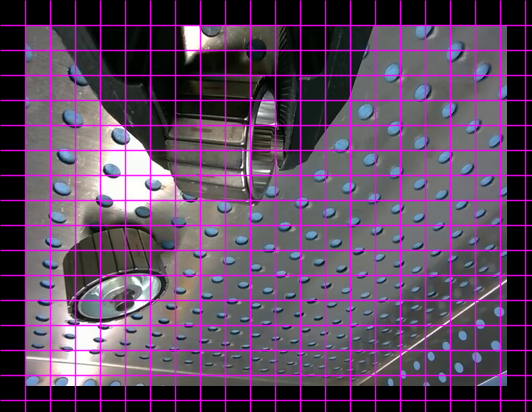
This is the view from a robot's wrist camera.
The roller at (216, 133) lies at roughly 7.4 centimeters from the camera.
